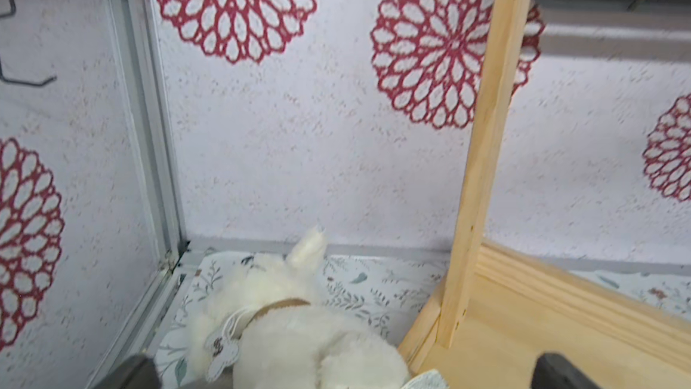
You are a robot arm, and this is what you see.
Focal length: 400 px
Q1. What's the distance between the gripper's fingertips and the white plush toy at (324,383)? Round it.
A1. 21 cm.

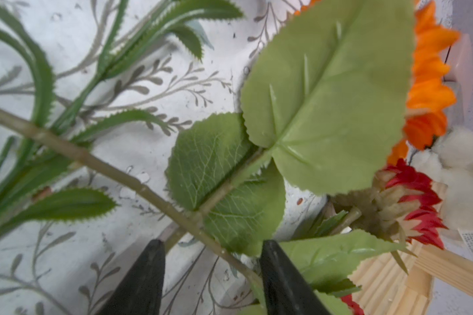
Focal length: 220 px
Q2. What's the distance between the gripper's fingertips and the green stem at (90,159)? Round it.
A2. 6 cm.

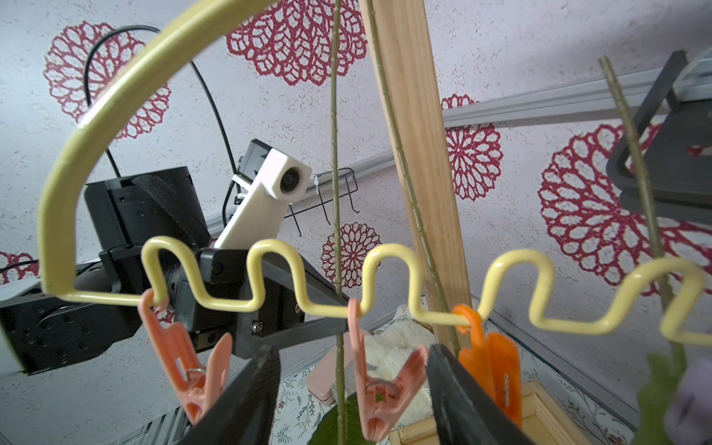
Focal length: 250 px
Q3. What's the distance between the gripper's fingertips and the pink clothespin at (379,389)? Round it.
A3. 4 cm.

